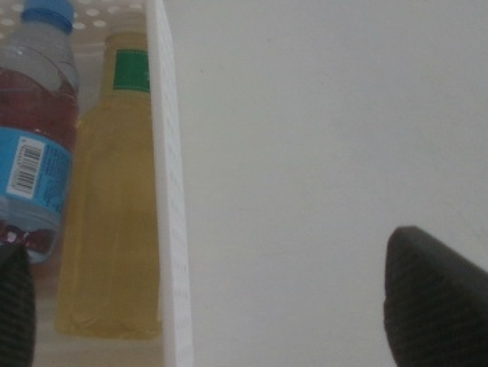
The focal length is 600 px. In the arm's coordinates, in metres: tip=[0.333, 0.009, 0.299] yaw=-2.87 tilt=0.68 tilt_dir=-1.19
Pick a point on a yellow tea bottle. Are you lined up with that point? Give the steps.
Yellow tea bottle: pixel (108, 268)
Spot straight below the gripper: (246, 309)
Gap right in the picture ≈ -0.076 m
Gap up in the picture ≈ 0.023 m
Picture right, in the arm's axes = (cos(yaw), sin(yaw)) = (cos(-2.87), sin(-2.87)) = (-0.963, -0.268)
Picture up, in the arm's axes = (-sin(yaw), cos(yaw)) = (0.268, -0.963)
Move = gap right * picture right + gap up * picture up = -0.076 * (-0.963, -0.268) + 0.023 * (0.268, -0.963) = (0.079, -0.002) m
Target = tip + move = (0.333, 0.009) + (0.079, -0.002) = (0.412, 0.007) m
Distance to move = sqrt(0.079^2 + (-0.002)^2) = 0.079 m
Lined up (within 0.02 m)? 0.079 >= 0.02, so no
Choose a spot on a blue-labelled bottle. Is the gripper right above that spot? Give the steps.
Blue-labelled bottle: pixel (4, 188)
Spot straight below the gripper: (246, 309)
Gap right in the picture ≈ -0.117 m
Gap up in the picture ≈ 0.060 m
Picture right, in the arm's axes = (cos(yaw), sin(yaw)) = (cos(-2.87), sin(-2.87)) = (-0.963, -0.268)
Picture up, in the arm's axes = (-sin(yaw), cos(yaw)) = (0.268, -0.963)
Move = gap right * picture right + gap up * picture up = -0.117 * (-0.963, -0.268) + 0.060 * (0.268, -0.963) = (0.129, -0.026) m
Target = tip + move = (0.333, 0.009) + (0.129, -0.026) = (0.462, -0.017) m
Distance to move = sqrt(0.129^2 + (-0.026)^2) = 0.132 m
Lined up (within 0.02 m)? 0.132 >= 0.02, so no
